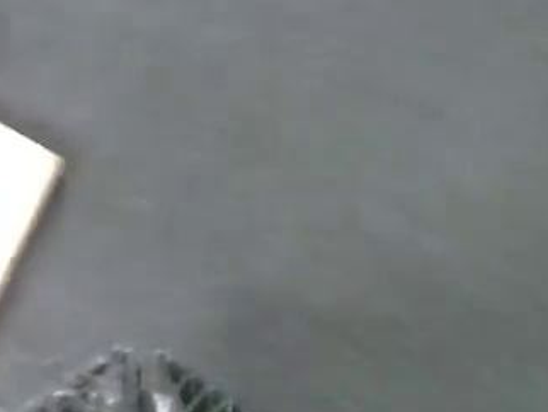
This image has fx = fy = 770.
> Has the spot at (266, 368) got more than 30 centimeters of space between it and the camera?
No
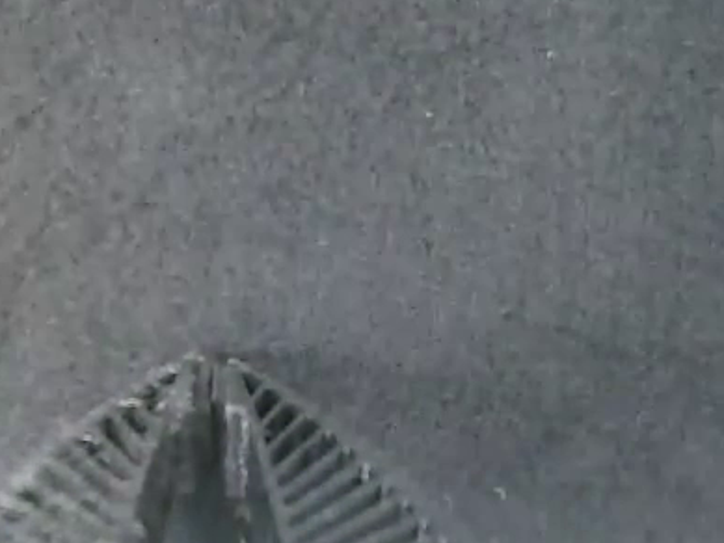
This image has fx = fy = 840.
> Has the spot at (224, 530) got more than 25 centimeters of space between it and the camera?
No
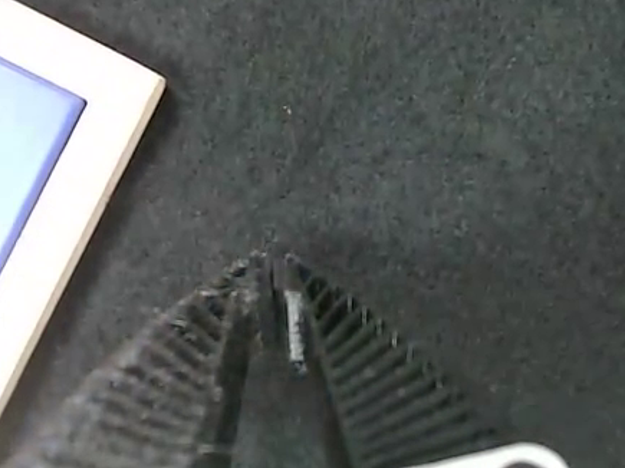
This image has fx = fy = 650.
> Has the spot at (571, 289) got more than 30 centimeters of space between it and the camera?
No
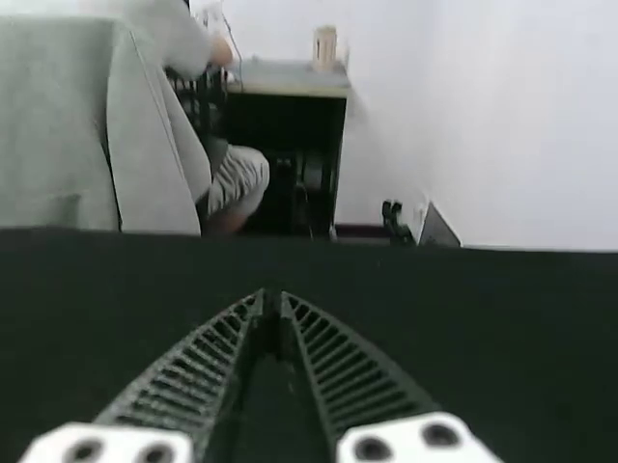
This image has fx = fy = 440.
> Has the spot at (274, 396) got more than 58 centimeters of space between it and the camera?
No
